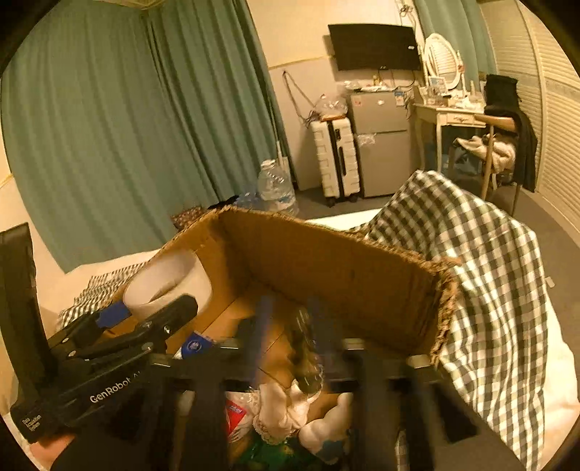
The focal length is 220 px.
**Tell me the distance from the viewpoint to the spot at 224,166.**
About 201.0 cm

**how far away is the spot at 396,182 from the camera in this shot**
About 154.9 cm

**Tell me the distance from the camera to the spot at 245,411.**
About 16.4 cm

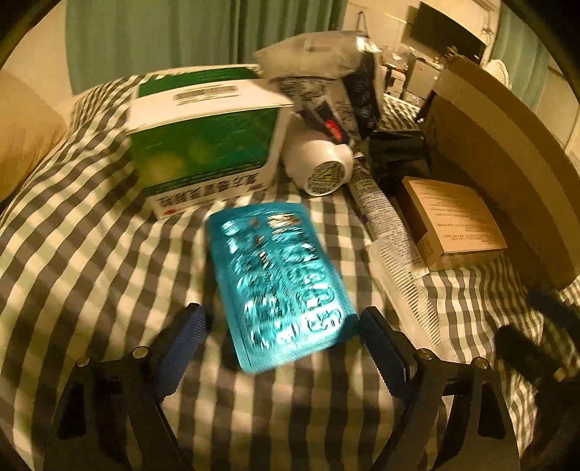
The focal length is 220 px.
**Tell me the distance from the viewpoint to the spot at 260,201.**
About 15.8 cm

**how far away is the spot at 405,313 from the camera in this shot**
About 12.0 cm

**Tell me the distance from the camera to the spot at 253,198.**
About 16.0 cm

